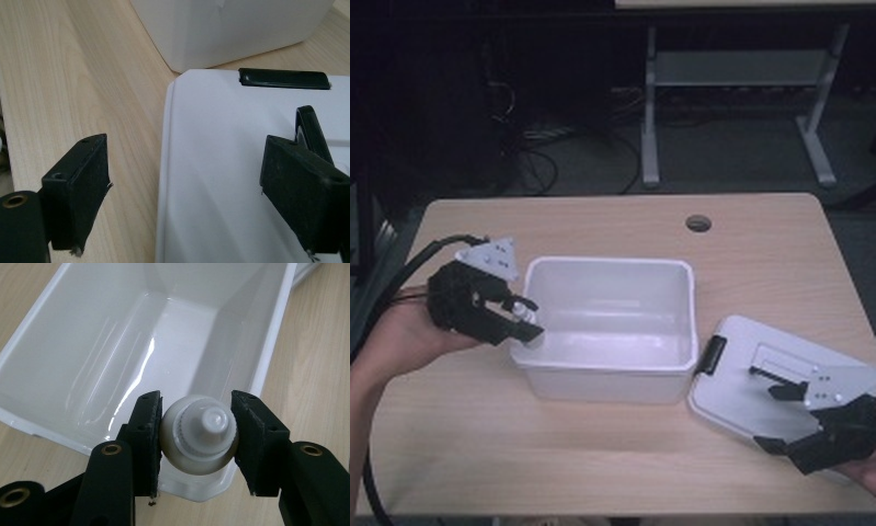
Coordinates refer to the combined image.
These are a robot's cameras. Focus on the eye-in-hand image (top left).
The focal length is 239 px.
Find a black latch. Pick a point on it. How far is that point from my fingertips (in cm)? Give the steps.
Where the fingertips would meet: at (180, 145), depth ≈ 11.2 cm
Black latch: at (283, 78), depth ≈ 18.0 cm
Ahead = object depth − fingertip depth = 18.0 − 11.2 = 6.8 cm
Right of the fingertips ≈ 8.4 cm
Down from the fingertips ≈ -4.7 cm
Total distance = √(ahead² + right² + down²) = √(6.8² + 8.4² + (-4.7)²) = 11.8 cm
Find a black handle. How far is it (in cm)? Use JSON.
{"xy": [310, 131], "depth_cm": 10.1}
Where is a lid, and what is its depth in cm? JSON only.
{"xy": [225, 136], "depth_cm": 15.7}
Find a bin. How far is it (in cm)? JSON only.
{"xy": [231, 27], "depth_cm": 18.4}
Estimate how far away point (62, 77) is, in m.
0.22
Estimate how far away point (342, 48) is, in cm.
24.8
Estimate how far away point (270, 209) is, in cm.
13.4
